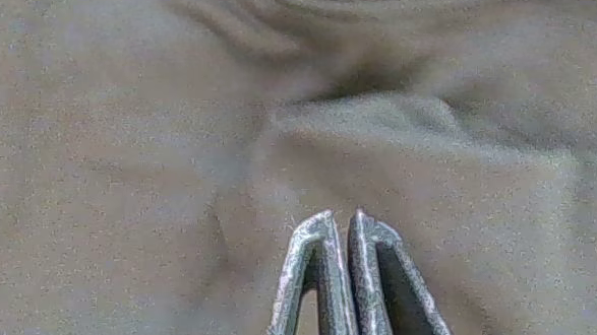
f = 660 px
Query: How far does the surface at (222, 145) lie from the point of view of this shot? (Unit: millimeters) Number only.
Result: 200
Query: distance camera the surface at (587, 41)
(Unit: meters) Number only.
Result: 0.196
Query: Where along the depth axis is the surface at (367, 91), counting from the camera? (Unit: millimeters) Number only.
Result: 192
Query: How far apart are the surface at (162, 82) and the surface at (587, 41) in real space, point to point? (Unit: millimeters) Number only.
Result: 125
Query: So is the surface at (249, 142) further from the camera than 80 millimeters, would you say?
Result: yes
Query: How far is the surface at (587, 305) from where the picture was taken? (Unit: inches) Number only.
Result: 6.8
